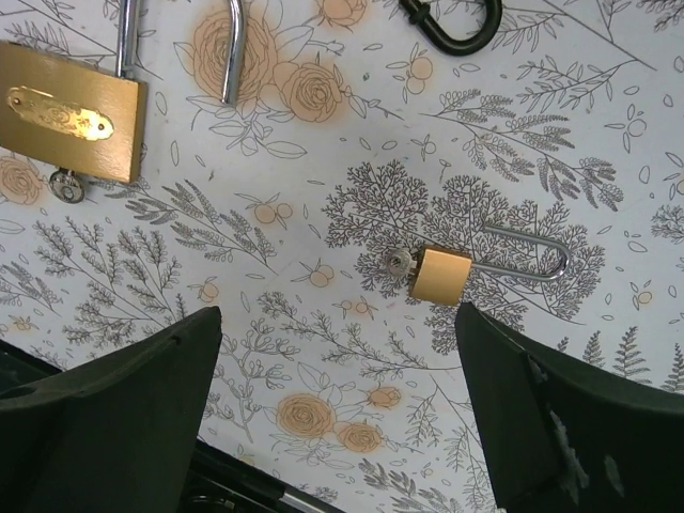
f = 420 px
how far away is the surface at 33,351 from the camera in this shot The surface at 33,351 sits 27.6 cm from the camera.
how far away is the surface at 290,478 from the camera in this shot The surface at 290,478 sits 30.7 cm from the camera.
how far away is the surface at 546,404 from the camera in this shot The surface at 546,404 sits 8.5 cm from the camera.
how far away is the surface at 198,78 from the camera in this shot The surface at 198,78 sits 20.2 cm from the camera.
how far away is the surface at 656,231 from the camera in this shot The surface at 656,231 sits 21.6 cm from the camera.
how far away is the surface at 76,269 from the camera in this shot The surface at 76,269 sits 24.9 cm from the camera.
